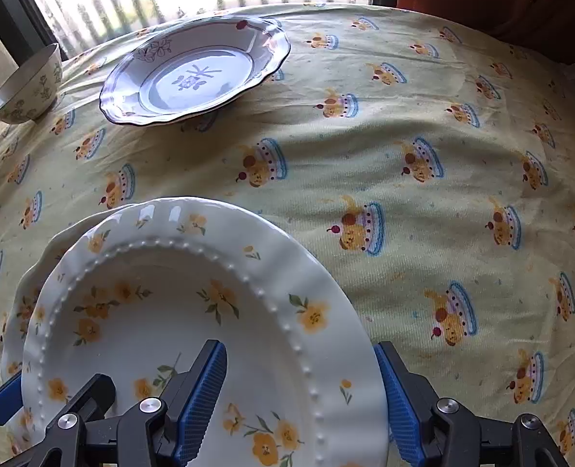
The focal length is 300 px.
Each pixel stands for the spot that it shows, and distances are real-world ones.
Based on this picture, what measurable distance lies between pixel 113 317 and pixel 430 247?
193mm

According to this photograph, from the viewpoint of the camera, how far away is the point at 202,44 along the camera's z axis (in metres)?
0.265

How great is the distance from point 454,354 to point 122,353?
0.623 ft

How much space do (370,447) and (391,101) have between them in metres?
0.248

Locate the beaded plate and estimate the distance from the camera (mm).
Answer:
(184, 319), 129 mm

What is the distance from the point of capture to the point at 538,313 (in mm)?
152

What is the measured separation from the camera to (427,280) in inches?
6.60

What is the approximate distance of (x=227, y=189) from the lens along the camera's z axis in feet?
0.653

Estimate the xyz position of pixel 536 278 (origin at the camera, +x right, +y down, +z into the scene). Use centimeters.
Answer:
(18.4, 2.6, 16.2)

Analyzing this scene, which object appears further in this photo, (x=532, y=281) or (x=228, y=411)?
(x=532, y=281)

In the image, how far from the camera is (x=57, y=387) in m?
0.116

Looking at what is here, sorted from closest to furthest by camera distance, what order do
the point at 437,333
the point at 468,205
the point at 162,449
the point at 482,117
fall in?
the point at 162,449 → the point at 437,333 → the point at 468,205 → the point at 482,117

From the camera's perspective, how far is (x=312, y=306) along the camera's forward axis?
0.102 m

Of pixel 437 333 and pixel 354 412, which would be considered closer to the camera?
pixel 354 412

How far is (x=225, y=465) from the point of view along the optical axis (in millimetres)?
98

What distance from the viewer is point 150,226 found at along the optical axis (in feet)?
0.425

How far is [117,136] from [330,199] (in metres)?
0.200

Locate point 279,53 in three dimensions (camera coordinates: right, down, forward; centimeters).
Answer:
(-0.8, -15.1, 21.6)
